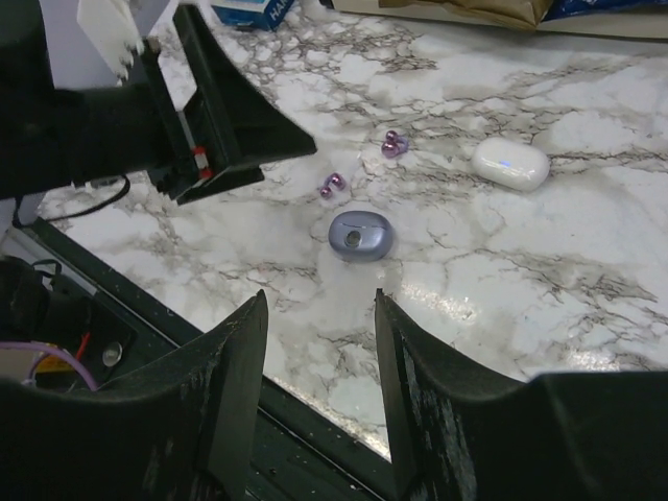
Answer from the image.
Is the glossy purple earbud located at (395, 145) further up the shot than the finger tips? Yes.
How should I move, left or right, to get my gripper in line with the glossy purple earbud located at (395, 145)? Right.
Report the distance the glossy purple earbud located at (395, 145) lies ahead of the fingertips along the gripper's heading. 10.8 in.
